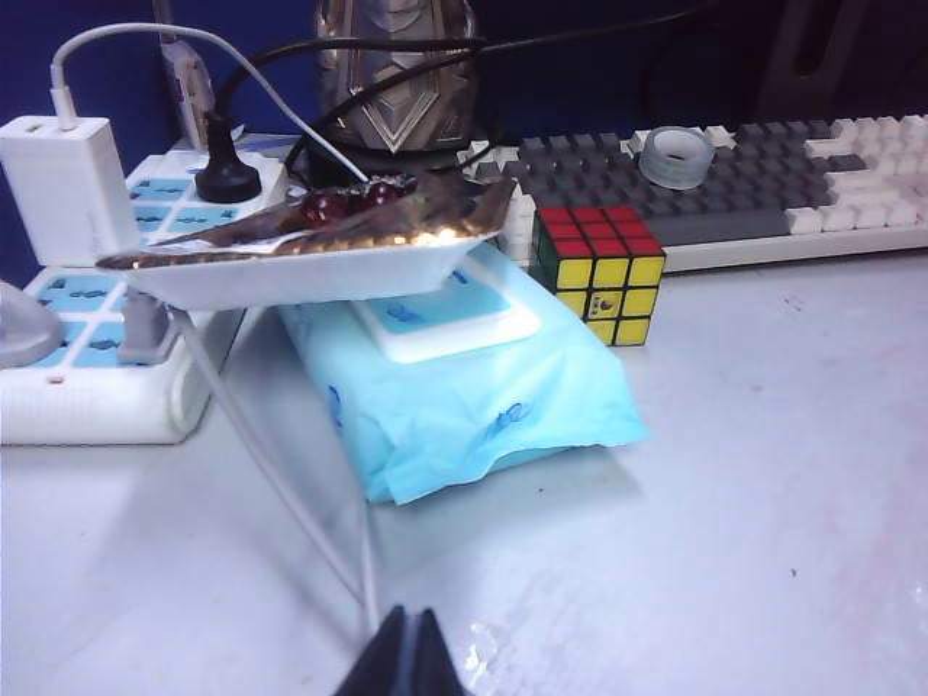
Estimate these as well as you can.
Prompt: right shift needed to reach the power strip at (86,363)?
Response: nope

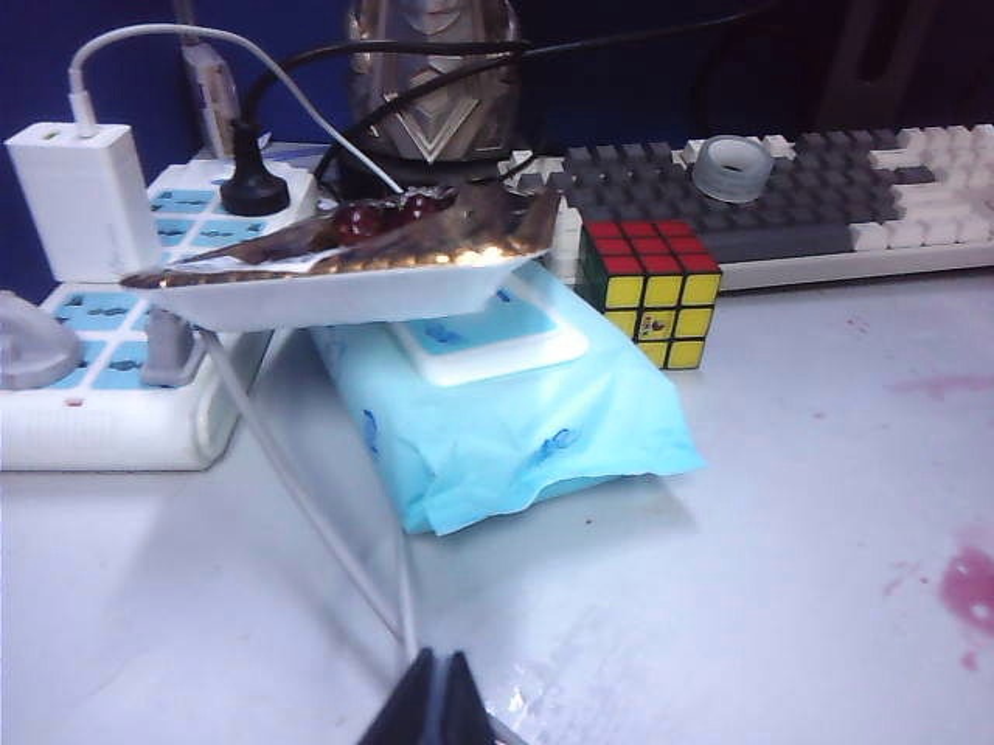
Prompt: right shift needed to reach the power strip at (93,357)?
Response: nope

